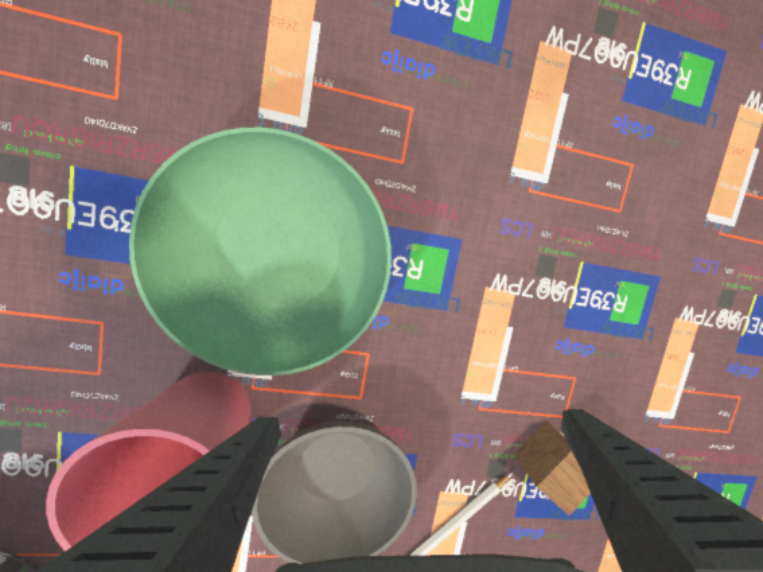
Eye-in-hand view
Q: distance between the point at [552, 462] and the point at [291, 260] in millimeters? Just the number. 215
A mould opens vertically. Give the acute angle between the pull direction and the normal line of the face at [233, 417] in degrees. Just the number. 83
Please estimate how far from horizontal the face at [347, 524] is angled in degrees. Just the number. 52
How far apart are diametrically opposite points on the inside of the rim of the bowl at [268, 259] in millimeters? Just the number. 120
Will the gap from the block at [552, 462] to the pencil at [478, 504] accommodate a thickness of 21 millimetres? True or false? False.
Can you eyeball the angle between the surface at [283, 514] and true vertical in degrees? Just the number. 31
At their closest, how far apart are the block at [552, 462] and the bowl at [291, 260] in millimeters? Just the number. 159
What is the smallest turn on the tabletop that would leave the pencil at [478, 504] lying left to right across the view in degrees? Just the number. 40
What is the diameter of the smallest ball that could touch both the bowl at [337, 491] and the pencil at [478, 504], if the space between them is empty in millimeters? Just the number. 51
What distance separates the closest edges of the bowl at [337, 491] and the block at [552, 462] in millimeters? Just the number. 81
